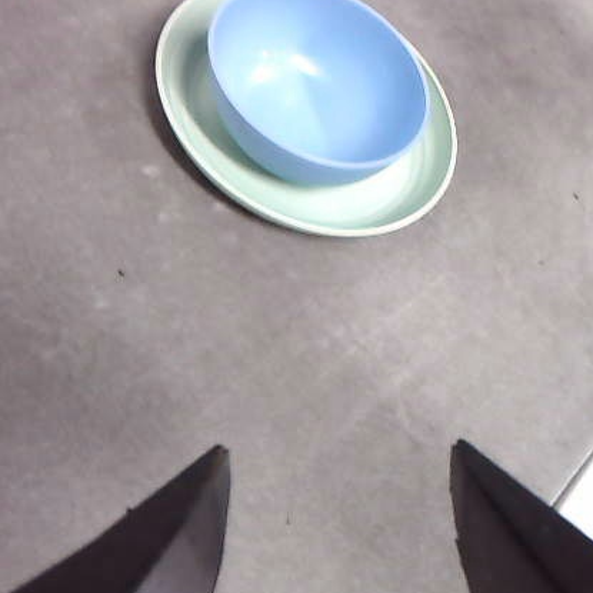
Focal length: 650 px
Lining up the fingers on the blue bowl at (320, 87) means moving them 1.6 centimeters to the left and 5.5 centimeters up.
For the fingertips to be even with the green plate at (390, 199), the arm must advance 33.1 centimeters.
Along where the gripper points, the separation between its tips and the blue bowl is 37.4 centimeters.
